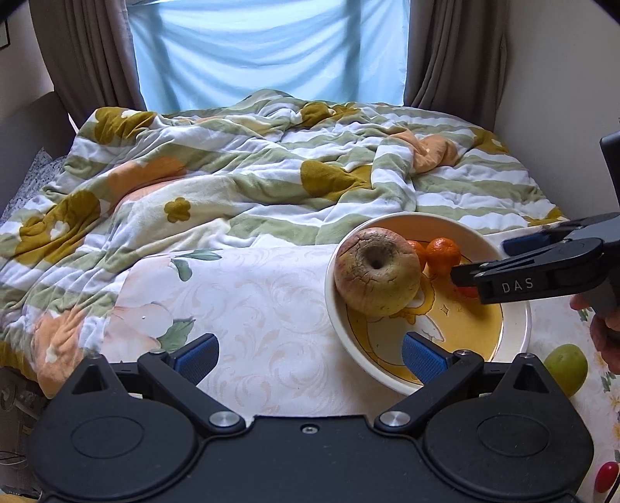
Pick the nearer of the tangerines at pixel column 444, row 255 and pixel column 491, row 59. Going with the tangerines at pixel column 444, row 255.
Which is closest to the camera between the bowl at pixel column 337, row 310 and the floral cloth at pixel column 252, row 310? the bowl
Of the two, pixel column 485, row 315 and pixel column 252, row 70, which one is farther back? That's pixel column 252, row 70.
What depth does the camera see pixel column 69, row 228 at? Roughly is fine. Depth: 619 mm.
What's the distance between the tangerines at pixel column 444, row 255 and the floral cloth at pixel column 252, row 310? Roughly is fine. 189 mm or so.
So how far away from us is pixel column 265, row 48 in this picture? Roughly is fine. Depth: 1024 mm.
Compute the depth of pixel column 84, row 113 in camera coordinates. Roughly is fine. Its depth is about 925 mm.
